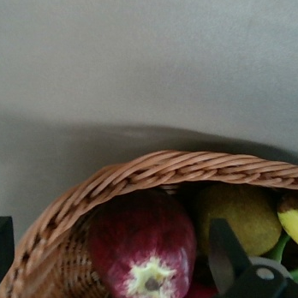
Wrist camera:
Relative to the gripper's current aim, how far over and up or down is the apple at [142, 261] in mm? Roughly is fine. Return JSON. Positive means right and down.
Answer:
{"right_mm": 16, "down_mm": 24}
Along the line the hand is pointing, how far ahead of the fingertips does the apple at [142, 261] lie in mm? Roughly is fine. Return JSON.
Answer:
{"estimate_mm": 19}
